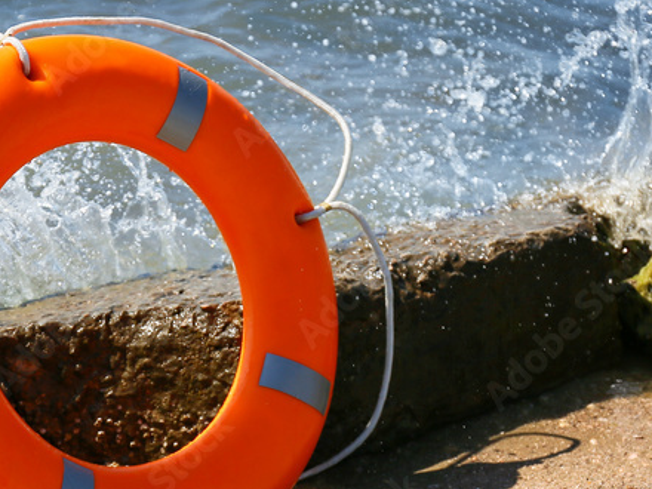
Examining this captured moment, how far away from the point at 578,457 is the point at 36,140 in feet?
4.84

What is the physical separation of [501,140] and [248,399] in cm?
252

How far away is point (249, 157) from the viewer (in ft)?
8.32

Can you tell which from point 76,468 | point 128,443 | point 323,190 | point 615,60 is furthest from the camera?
point 615,60

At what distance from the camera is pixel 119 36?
5.26 m

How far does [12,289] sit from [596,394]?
1.75 m

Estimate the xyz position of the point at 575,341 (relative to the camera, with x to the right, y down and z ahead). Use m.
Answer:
(0.68, 0.27, 3.12)

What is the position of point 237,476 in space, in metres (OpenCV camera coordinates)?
(-0.19, 0.51, 2.40)

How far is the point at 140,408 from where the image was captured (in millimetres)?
2663

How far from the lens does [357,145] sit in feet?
14.7

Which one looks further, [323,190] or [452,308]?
[323,190]

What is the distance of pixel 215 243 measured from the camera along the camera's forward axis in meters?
3.84

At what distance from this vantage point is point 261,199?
8.32 feet

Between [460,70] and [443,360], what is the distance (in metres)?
2.57

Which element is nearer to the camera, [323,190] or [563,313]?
[563,313]

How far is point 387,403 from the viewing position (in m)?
2.83

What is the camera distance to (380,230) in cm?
327

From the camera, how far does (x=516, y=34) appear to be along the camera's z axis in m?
5.62

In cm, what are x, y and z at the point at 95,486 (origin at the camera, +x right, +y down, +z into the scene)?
(-48, 50, 225)

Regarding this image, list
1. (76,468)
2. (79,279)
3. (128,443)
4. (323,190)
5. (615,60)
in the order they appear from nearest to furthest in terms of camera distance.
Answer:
(76,468)
(128,443)
(79,279)
(323,190)
(615,60)

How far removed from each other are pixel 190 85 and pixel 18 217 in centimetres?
131

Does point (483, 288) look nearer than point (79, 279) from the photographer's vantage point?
Yes

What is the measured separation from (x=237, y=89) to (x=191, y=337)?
7.70 ft
